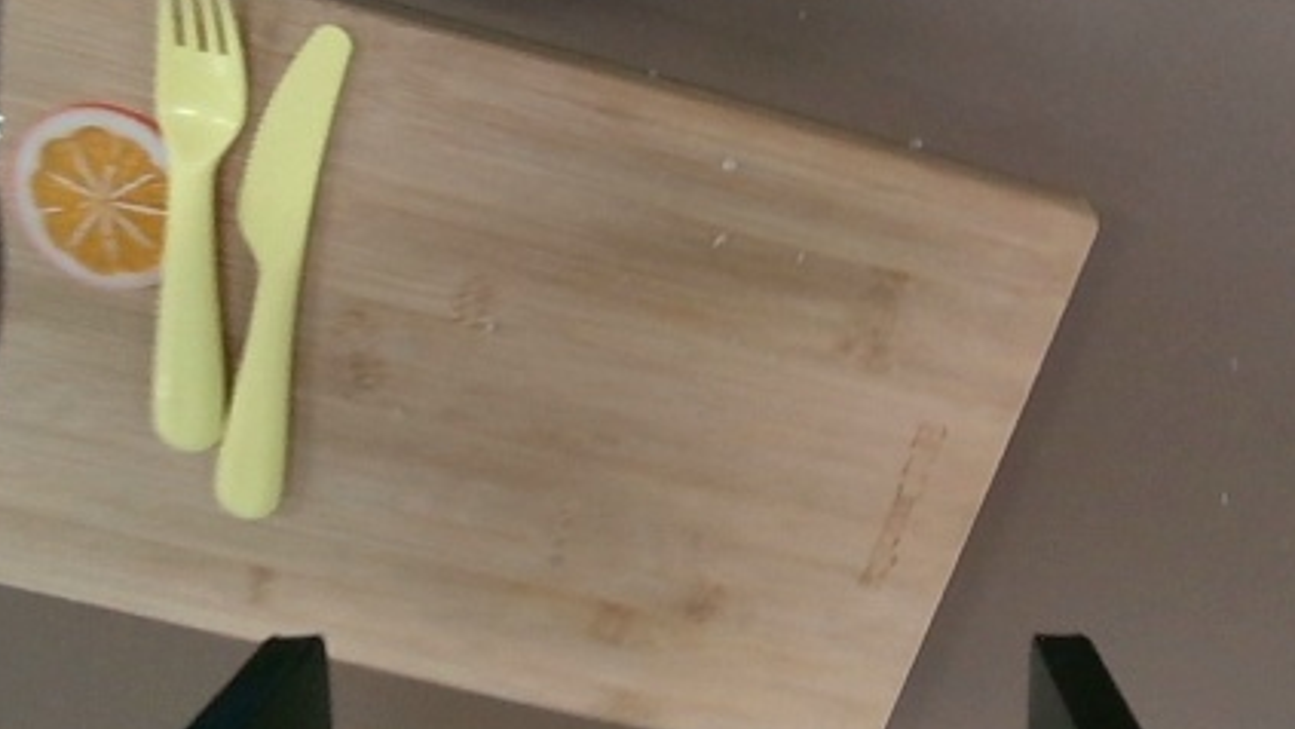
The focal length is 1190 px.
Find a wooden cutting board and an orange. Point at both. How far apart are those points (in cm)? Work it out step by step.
Wooden cutting board: at (668, 366), depth ~ 38.3 cm
Orange: at (90, 185), depth ~ 35.6 cm
Gap in the image plane ~ 18.2 cm
Depth gap = 38.3 - 35.6 = 2.7 cm
Total distance = sqrt(gap in the image plane**2 + depth gap**2) = sqrt(18.2**2 + 2.7**2) = 18.4 cm
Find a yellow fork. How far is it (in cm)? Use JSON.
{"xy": [200, 44], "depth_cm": 34.0}
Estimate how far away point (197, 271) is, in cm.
36.4
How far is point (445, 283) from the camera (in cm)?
37.2
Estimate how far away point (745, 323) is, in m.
0.377
